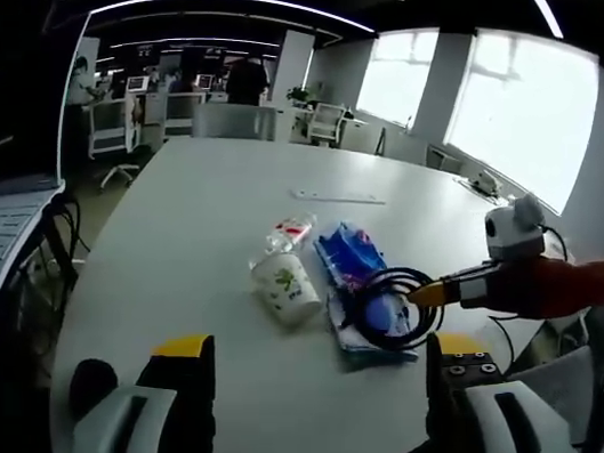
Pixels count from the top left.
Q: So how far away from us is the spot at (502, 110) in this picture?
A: 173.7 centimetres
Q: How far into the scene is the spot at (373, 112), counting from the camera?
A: 392.4 centimetres
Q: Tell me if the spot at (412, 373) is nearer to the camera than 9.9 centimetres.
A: No
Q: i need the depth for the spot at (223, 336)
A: 25.8 centimetres
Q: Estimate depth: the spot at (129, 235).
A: 36.6 centimetres
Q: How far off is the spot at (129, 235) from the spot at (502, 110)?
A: 315.9 centimetres
